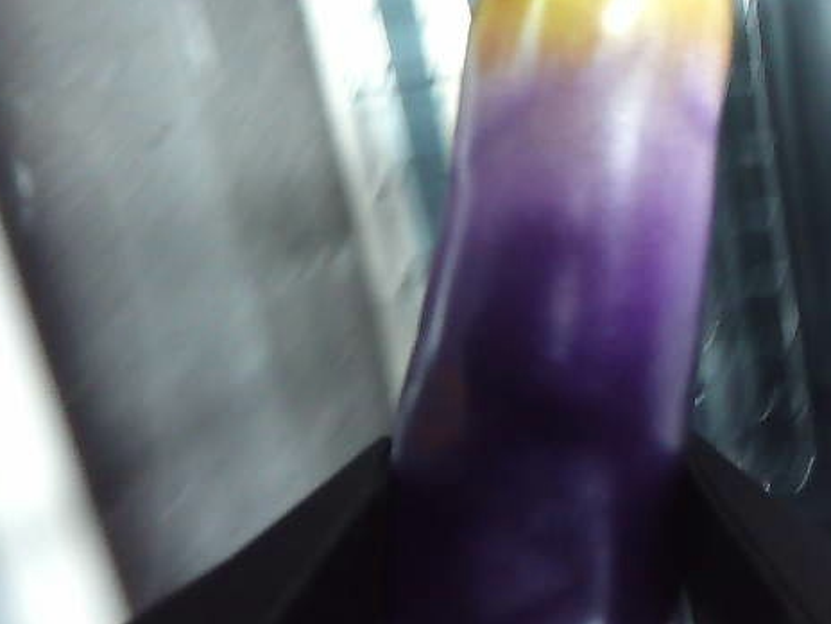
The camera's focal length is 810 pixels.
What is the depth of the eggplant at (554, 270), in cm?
10.1
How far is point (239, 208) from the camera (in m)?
0.25
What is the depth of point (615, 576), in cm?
9.3
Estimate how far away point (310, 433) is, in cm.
27.2
